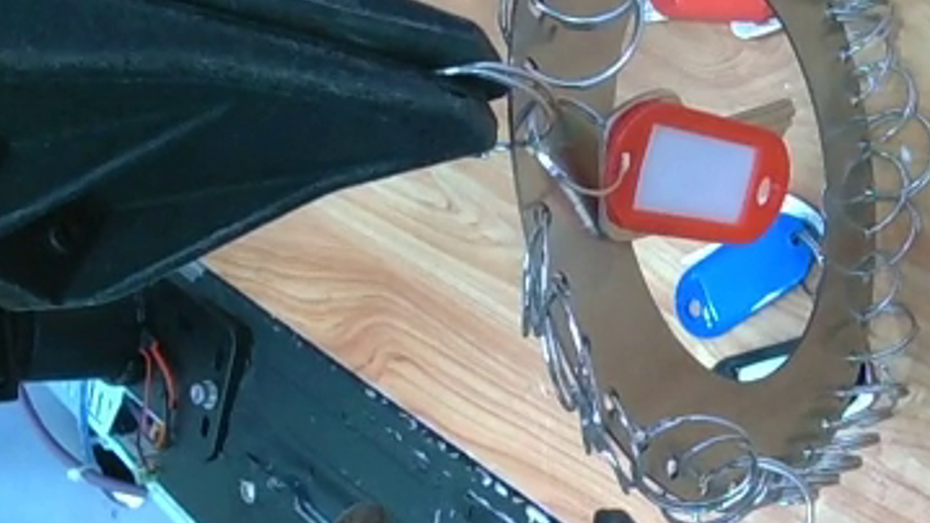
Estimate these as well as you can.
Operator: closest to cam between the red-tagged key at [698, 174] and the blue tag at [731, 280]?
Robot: the red-tagged key
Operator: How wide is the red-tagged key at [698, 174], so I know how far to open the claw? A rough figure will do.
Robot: 2cm
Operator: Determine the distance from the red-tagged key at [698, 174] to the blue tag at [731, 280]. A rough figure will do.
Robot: 12cm
